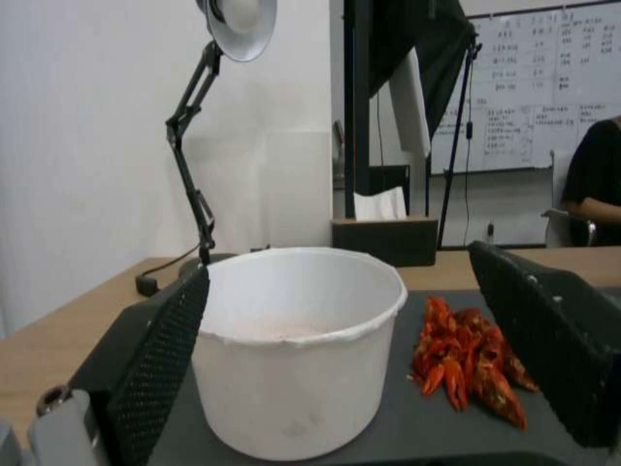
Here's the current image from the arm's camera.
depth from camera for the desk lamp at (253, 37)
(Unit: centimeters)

Around 49.5 centimeters

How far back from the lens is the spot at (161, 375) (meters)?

Around 0.087 meters

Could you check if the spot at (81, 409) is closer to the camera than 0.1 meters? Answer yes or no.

Yes

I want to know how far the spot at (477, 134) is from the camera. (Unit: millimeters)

Around 2413 millimeters

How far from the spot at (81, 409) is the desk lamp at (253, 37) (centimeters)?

Around 50.5 centimeters

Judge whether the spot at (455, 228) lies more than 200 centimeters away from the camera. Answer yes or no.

Yes

